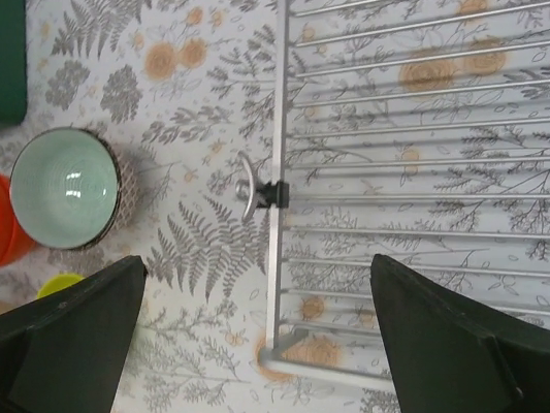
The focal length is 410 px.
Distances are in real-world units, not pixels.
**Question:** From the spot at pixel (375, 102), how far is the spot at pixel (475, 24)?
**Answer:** 89 mm

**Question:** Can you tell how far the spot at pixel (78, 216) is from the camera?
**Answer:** 392 mm

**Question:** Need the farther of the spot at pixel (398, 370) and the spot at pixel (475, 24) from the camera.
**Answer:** The spot at pixel (475, 24)

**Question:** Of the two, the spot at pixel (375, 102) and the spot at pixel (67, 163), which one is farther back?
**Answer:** The spot at pixel (67, 163)

